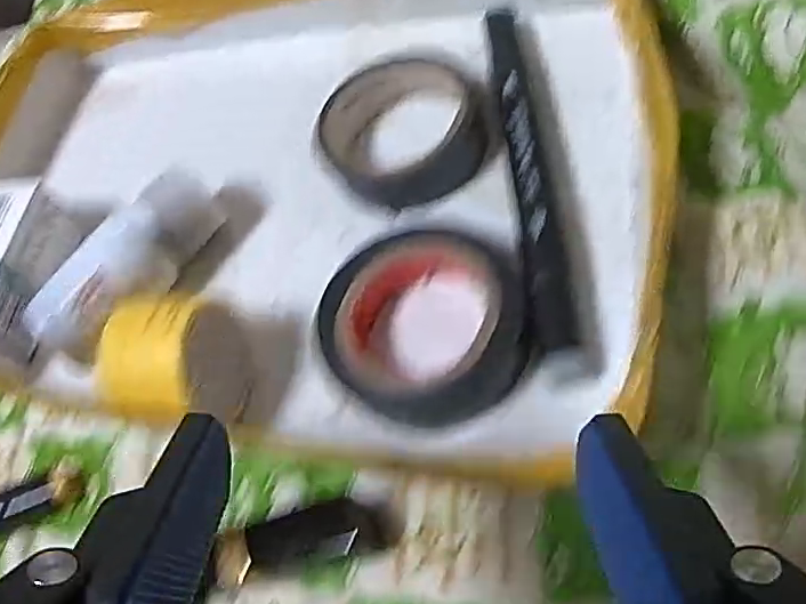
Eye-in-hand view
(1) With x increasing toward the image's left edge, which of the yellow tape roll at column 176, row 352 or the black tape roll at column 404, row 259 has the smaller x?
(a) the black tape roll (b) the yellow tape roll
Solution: a
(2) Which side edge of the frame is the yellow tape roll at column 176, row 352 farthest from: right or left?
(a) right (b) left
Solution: a
